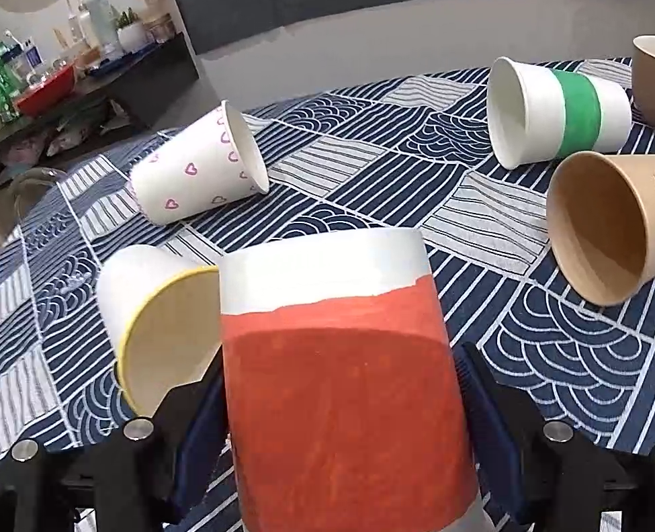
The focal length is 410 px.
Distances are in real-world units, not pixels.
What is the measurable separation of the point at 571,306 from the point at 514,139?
13.6 centimetres

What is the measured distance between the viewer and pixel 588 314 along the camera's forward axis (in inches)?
6.52

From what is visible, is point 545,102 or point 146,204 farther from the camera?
point 146,204

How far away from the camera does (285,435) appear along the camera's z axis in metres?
0.082

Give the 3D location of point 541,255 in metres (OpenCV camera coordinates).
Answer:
(0.113, -0.005, 0.198)

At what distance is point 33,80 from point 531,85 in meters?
1.184

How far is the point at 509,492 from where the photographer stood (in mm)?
67

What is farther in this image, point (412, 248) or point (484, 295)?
point (484, 295)

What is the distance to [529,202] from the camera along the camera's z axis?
0.752 ft

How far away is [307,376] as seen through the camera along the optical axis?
0.082m

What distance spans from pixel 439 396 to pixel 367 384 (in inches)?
0.72

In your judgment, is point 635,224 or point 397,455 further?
point 635,224

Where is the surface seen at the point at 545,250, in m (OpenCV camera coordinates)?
(0.116, -0.007, 0.199)

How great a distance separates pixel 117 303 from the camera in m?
0.159

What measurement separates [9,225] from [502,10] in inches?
53.75

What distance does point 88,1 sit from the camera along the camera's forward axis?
755mm

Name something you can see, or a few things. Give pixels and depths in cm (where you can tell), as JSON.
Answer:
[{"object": "red band", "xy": [341, 400]}, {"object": "kraft cup", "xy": [630, 225], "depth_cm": 17.0}, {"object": "yellow-rimmed cup", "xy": [160, 326], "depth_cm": 14.3}, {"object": "cluttered shelf", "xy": [79, 91], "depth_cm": 72.4}, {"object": "green-band cup", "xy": [556, 117]}, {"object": "heart-print cup", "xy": [200, 171], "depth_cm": 26.6}]

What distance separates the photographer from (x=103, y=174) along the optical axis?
1.473 feet
